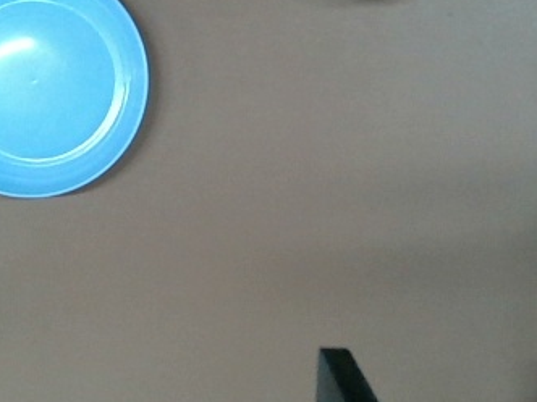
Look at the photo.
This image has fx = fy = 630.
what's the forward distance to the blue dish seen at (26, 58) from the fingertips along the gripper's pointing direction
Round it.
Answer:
38 centimeters.
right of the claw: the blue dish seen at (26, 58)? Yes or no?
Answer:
No.
